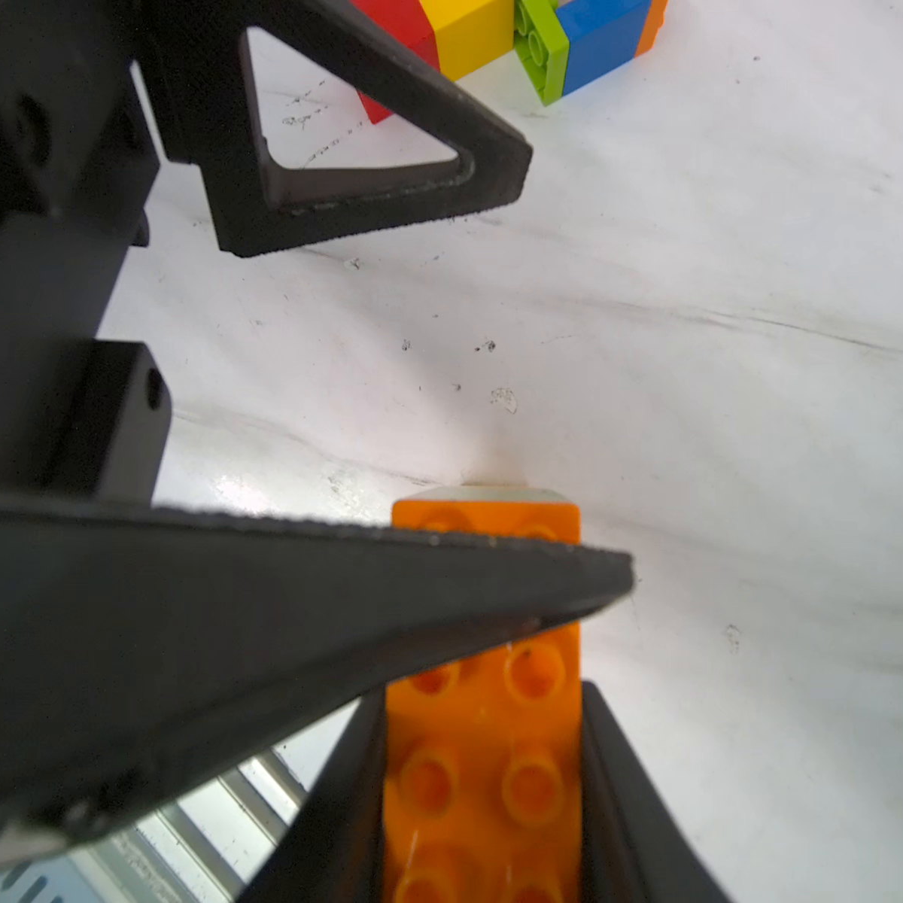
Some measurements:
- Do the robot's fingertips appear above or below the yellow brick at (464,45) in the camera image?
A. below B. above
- A.
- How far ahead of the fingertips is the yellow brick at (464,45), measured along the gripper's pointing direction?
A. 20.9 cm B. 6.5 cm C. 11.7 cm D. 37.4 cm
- A.
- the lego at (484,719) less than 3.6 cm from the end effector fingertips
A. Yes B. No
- A.
